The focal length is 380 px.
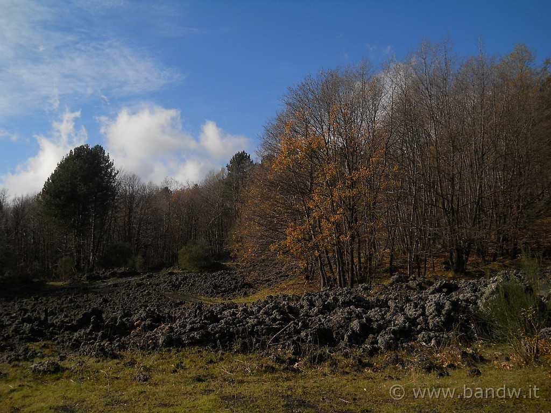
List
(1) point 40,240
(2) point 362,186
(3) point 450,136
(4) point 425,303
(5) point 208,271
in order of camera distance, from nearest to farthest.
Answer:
(4) point 425,303
(2) point 362,186
(3) point 450,136
(5) point 208,271
(1) point 40,240

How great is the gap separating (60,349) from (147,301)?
23.0ft

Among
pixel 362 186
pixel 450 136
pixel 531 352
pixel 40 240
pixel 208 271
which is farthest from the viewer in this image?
pixel 40 240

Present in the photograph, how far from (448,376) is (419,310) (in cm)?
327

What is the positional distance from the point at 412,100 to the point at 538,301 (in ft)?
49.9

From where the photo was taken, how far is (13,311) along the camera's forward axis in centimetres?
1521

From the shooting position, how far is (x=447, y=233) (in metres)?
19.2

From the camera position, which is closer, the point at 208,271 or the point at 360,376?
the point at 360,376

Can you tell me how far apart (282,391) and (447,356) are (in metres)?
3.37

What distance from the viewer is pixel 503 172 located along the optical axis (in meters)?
21.6

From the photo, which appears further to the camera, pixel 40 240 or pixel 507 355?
pixel 40 240

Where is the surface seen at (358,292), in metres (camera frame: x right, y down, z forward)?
(2.94, 3.06, 13.49)

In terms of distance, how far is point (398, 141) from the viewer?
1997cm

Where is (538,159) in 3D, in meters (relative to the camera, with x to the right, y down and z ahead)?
(16.21, -2.86, 23.31)

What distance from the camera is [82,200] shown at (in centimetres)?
3291

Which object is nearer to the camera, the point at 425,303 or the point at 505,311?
the point at 505,311

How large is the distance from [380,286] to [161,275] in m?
19.5

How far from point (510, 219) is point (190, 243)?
28.0 m

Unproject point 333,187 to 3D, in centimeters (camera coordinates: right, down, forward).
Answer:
(262, -83, 1700)

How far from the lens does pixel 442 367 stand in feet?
22.5

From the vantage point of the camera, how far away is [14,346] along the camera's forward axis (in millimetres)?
9617

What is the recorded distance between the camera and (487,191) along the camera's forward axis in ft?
78.8

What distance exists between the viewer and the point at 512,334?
6668 mm
